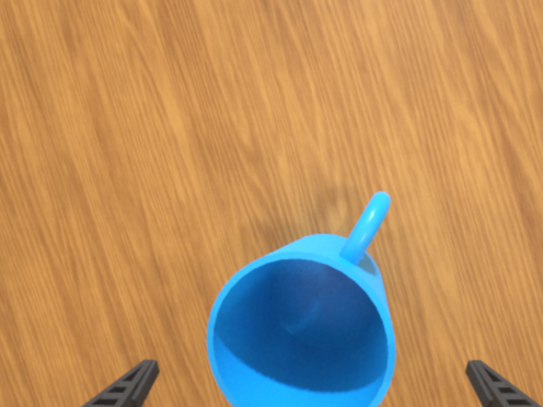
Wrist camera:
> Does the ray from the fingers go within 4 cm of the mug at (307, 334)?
No
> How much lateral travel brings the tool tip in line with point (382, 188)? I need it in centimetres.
Right: 4.7 cm
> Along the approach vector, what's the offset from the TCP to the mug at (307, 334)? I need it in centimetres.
10.2 cm
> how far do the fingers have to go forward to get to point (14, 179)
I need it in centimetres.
18.3 cm
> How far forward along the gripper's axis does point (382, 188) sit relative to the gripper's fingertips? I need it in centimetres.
13.6 cm
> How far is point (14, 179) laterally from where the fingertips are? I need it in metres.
Left: 0.244 m
